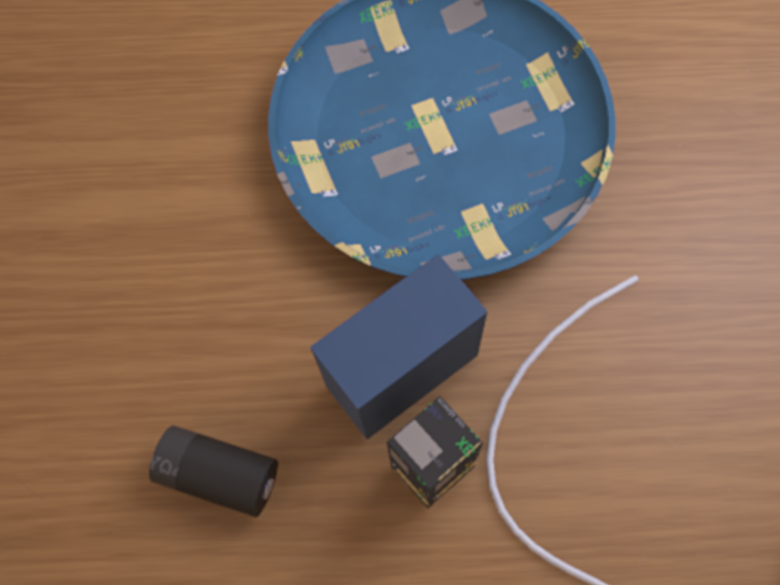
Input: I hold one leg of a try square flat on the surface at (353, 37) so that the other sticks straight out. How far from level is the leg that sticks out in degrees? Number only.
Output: 60
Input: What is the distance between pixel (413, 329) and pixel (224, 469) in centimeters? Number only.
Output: 12.7
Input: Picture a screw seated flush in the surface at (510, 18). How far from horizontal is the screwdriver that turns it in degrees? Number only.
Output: 55
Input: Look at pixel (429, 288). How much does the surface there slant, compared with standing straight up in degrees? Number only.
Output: 90
